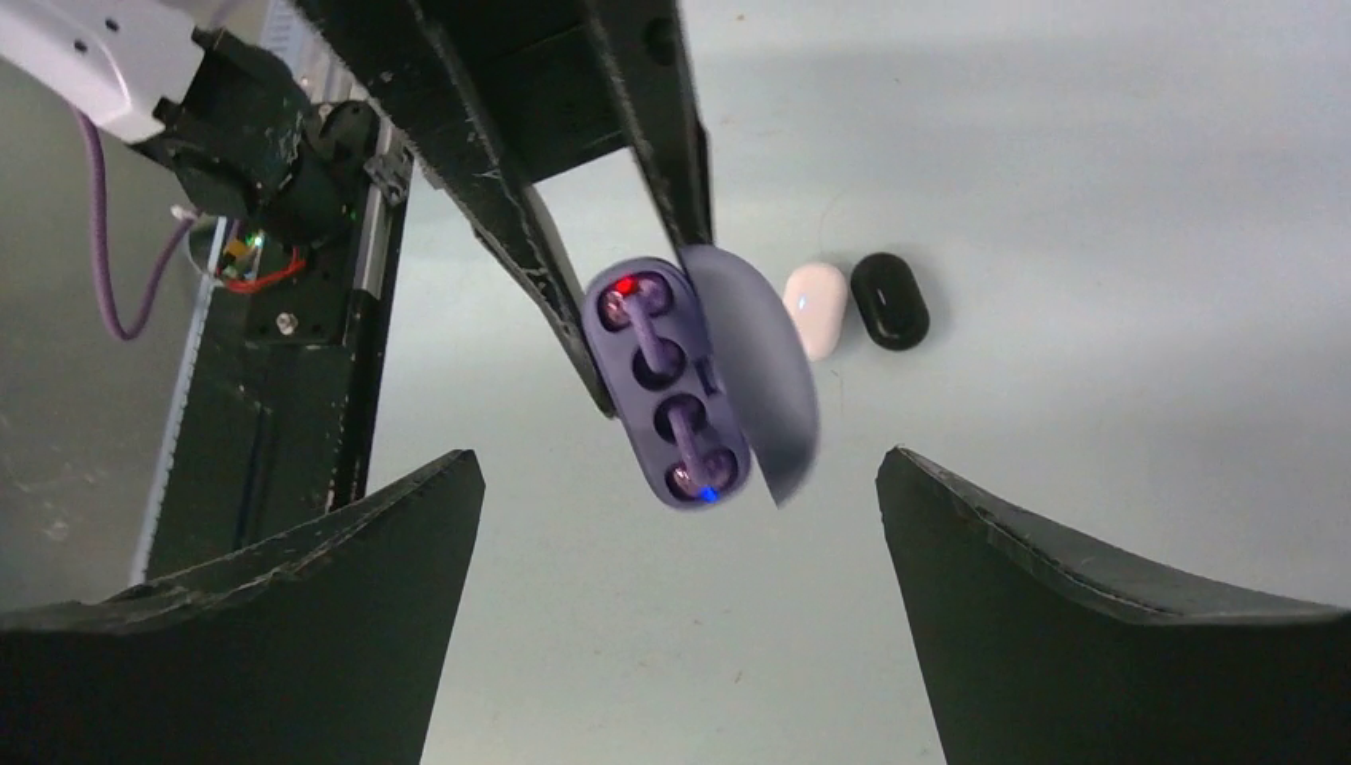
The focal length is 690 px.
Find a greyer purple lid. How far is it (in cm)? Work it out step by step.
Position in the image: (765, 383)
Opposite edges: (721, 248), (804, 480)
Size in the image = sqrt((804 - 721)**2 + (480 - 248)**2) = 246 px
Actual size ~ 5.4 cm
Distance = focal length * actual size / size in the image = 690 * 5.4 / 246 = 15.1 cm
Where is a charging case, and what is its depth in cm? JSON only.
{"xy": [669, 399], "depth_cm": 16.3}
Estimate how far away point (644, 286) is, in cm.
15.9
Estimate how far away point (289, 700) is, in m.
0.077
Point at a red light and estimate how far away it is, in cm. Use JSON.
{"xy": [625, 287], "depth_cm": 15.8}
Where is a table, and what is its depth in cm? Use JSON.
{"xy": [1116, 192], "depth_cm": 45.9}
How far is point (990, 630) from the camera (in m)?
0.097
